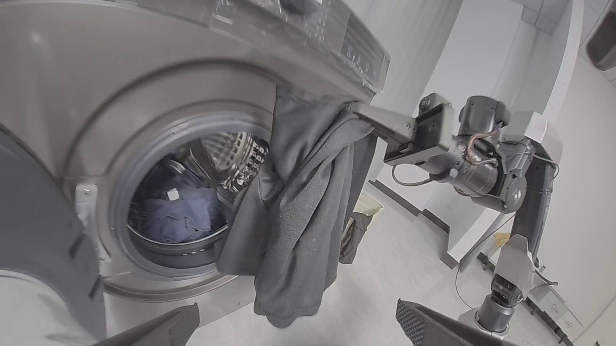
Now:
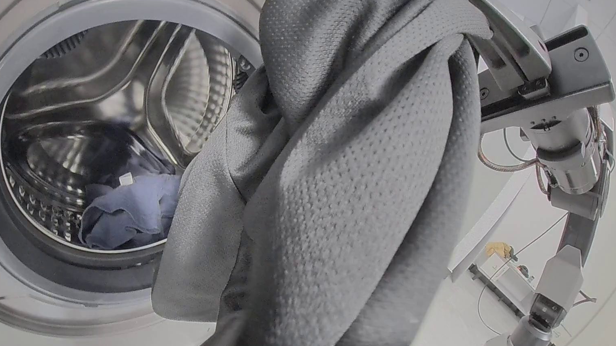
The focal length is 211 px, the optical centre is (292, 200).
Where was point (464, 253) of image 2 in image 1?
[470, 243]
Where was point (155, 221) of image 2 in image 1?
[207, 223]
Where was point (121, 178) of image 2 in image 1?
[169, 193]
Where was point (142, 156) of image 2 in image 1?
[184, 174]
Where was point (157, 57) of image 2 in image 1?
hidden
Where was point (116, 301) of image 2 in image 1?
[185, 274]
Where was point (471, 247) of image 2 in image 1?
[477, 238]
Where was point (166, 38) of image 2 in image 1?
hidden
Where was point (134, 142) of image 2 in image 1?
[177, 165]
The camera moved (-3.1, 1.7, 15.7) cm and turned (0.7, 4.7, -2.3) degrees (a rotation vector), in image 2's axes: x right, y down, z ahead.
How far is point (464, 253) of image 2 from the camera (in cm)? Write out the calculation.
Same point in image 1: (470, 243)
Lens distortion: too large to triangulate
Depth by eye ≈ 135.6 cm
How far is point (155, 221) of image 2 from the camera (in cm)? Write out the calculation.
Same point in image 1: (207, 223)
Lens distortion: too large to triangulate
Depth by eye ≈ 26.5 cm
